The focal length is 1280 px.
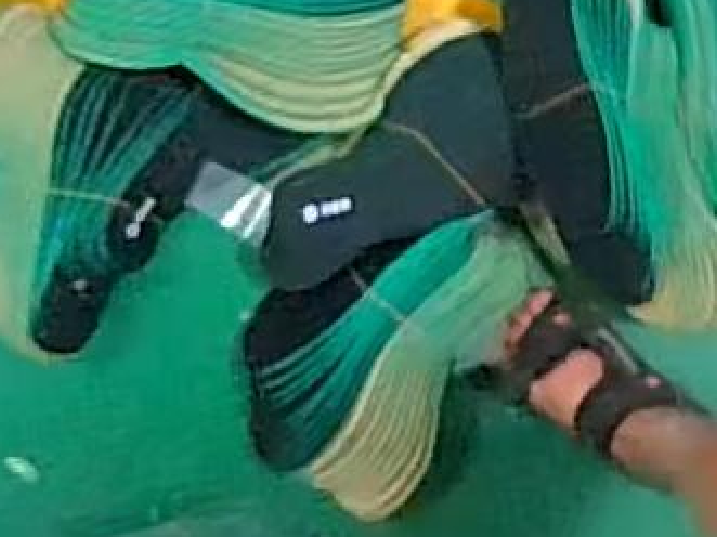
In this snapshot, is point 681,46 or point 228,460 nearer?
point 681,46

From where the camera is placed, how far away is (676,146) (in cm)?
100.2

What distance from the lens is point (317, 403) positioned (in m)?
1.12

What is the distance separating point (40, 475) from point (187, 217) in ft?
0.92

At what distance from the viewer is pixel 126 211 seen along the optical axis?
3.470 feet

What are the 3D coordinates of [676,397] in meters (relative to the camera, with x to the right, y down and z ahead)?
(0.270, 0.110, 1.069)

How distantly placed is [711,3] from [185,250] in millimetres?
476

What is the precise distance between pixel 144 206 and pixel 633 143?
0.40 m

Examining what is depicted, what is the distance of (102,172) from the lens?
1040mm

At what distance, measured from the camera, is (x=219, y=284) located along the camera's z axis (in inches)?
43.44

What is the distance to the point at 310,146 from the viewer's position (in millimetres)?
1048

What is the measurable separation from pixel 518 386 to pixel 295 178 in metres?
0.26

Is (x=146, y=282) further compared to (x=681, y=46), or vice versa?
(x=146, y=282)

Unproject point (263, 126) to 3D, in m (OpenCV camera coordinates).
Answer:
(-0.077, -0.116, 1.051)

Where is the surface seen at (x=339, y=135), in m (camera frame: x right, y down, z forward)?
(-0.016, -0.109, 1.050)

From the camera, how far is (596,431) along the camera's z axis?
42.32 inches

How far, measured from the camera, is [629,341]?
3.532 feet

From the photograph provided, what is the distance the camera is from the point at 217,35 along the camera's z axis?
1027 mm

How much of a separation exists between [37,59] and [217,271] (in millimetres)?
226

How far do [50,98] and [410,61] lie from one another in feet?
0.97
